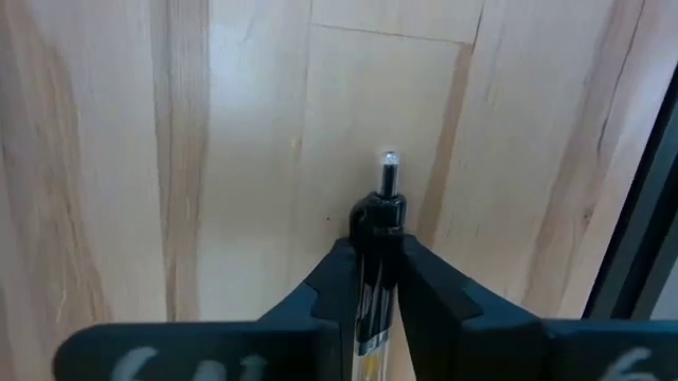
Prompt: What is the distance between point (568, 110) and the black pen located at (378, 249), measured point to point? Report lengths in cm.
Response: ~6.1 centimeters

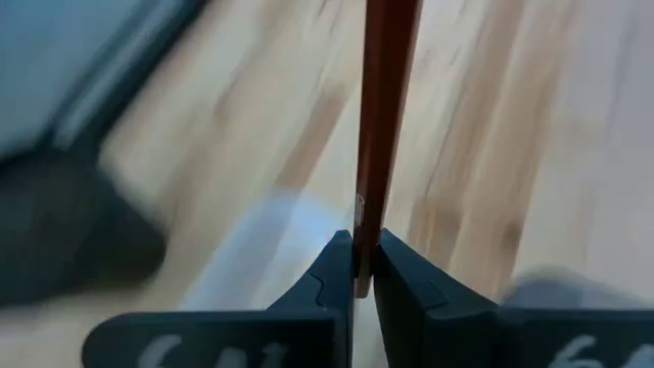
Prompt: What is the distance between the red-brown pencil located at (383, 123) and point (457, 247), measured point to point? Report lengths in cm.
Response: ~22.7 centimeters

